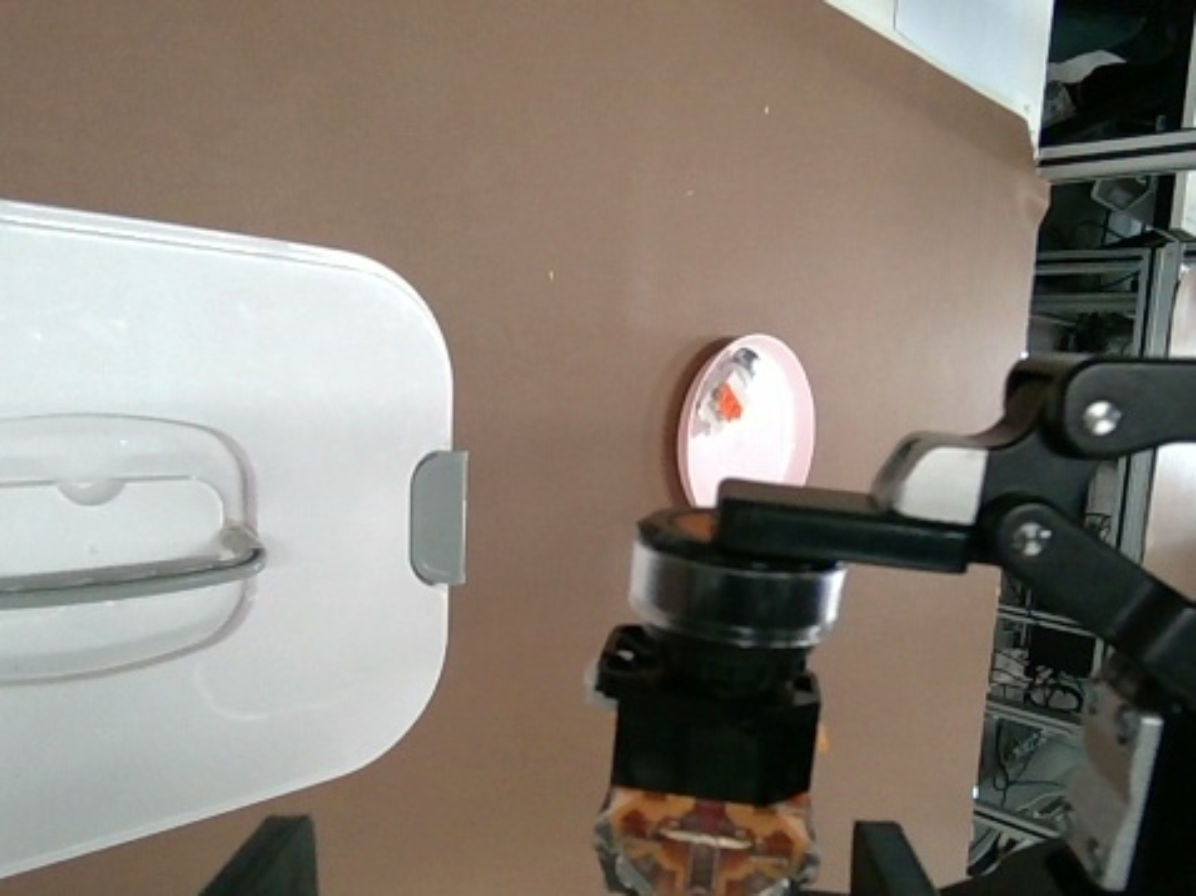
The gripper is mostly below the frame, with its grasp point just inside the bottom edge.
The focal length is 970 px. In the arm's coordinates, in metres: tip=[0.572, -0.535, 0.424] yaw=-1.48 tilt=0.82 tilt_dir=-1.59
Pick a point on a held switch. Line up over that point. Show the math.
Held switch: at (706, 764)
Going straight down, the gripper lands at: (582, 878)
Gap right in the image ≈ 0.001 m
Gap up in the image ≈ 0.028 m
Image right, in the arm's axes = (cos(yaw), sin(yaw)) = (cos(-1.48), sin(-1.48)) = (0.091, -0.996)
Image up, in the arm's axes = (-sin(yaw), cos(yaw)) = (0.996, 0.091)
Move = gap right * image right + gap up * image up = 0.001 * (0.091, -0.996) + 0.028 * (0.996, 0.091) = (0.028, 0.002) m
Goal = tip + move = (0.572, -0.535) + (0.028, 0.002) = (0.600, -0.533) m
Distance to move = sqrt(0.028^2 + 0.002^2) = 0.028 m
Lined up already (within 0.02 m)? 0.028 >= 0.02, so no
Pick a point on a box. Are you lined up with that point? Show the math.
Box: at (86, 401)
Going straight down, the gripper lands at: (582, 878)
Gap right in the image ≈ 0.014 m, after correcting for the viewing angle (in raw pixels, the point is left of the landing spot)
Gap up in the image ≈ 0.074 m
Image right, in the arm's axes = (cos(yaw), sin(yaw)) = (cos(-1.48), sin(-1.48)) = (0.091, -0.996)
Image up, in the arm's axes = (-sin(yaw), cos(yaw)) = (0.996, 0.091)
Move = gap right * image right + gap up * image up = 0.014 * (0.091, -0.996) + 0.074 * (0.996, 0.091) = (0.075, -0.007) m
Goal = tip + move = (0.572, -0.535) + (0.075, -0.007) = (0.647, -0.542) m
Distance to move = sqrt(0.075^2 + (-0.007)^2) = 0.075 m
Lined up (within 0.02 m)? 0.075 >= 0.02, so no
